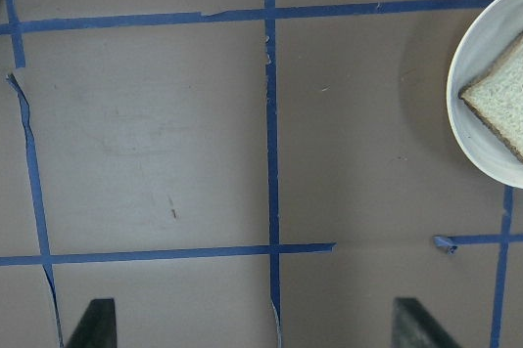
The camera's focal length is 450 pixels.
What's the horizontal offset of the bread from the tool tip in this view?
24.4 centimeters right

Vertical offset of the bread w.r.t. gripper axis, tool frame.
7.5 centimeters up

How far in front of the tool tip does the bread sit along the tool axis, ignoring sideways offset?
around 27.3 centimeters

